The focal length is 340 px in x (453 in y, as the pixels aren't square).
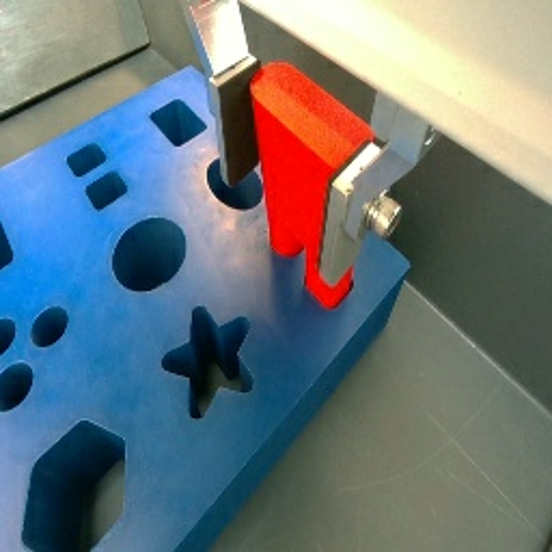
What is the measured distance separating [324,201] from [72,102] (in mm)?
344

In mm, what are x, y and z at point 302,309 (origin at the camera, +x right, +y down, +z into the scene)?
(18, 13, 181)

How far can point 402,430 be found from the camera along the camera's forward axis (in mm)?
202

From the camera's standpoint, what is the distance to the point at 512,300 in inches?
8.02

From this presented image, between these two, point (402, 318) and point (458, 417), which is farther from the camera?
point (402, 318)

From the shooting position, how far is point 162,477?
14.3 centimetres

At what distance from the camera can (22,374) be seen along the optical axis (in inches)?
6.63

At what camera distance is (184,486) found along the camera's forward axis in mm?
142

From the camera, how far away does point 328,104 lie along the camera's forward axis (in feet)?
0.398

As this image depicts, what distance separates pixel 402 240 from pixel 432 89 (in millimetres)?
188

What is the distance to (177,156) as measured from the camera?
237 mm

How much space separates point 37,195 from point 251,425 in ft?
0.600

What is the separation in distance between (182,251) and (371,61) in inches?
6.61

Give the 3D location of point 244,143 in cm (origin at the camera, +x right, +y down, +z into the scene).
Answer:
(-1.1, -4.3, 14.6)

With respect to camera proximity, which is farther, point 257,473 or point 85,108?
point 85,108

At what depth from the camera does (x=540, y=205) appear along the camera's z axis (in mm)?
182

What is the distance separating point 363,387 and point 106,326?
15.4 cm

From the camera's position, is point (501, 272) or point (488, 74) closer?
point (488, 74)

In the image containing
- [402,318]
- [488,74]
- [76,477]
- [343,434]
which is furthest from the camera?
[402,318]

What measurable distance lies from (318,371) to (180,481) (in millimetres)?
73

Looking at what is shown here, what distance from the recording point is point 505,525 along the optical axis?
0.180m

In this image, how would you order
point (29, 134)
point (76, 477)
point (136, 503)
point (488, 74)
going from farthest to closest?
point (29, 134)
point (76, 477)
point (136, 503)
point (488, 74)

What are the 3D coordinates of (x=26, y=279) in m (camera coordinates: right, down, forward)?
(-0.138, 0.001, 0.189)
